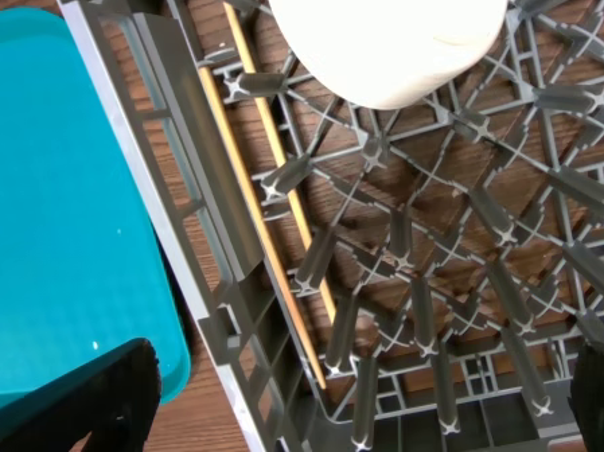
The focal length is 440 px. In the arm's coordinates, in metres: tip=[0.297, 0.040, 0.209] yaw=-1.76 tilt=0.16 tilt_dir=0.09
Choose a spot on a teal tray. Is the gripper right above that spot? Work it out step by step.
Teal tray: at (53, 279)
Where the gripper would land: (381, 175)
Error right in the picture ≈ -0.259 m
Error up in the picture ≈ -0.090 m
Picture right, in the arm's axes = (cos(yaw), sin(yaw)) = (cos(-1.76), sin(-1.76)) = (-0.188, -0.982)
Picture up, in the arm's axes = (-sin(yaw), cos(yaw)) = (0.982, -0.188)
Move = error right × picture right + error up × picture up = -0.259 × (-0.188, -0.982) + (-0.090) × (0.982, -0.188) = (-0.040, 0.271) m
New position = tip + move = (0.297, 0.040) + (-0.040, 0.271) = (0.257, 0.311) m
Length of the move = √((-0.040)² + 0.271²) = 0.274 m
Lined up (within 0.02 m)? 0.274 ≥ 0.02, so no
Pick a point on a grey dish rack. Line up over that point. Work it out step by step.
Grey dish rack: at (493, 410)
Where the gripper would land: (381, 175)
Error right in the picture ≈ 0.085 m
Error up in the picture ≈ -0.169 m
Picture right, in the arm's axes = (cos(yaw), sin(yaw)) = (cos(-1.76), sin(-1.76)) = (-0.188, -0.982)
Picture up, in the arm's axes = (-sin(yaw), cos(yaw)) = (0.982, -0.188)
Move = error right × picture right + error up × picture up = 0.085 × (-0.188, -0.982) + (-0.169) × (0.982, -0.188) = (-0.182, -0.052) m
New position = tip + move = (0.297, 0.040) + (-0.182, -0.052) = (0.115, -0.012) m
Length of the move = √((-0.182)² + (-0.052)²) = 0.189 m
Lined up before the move (within 0.02 m)? 0.189 ≥ 0.02, so no
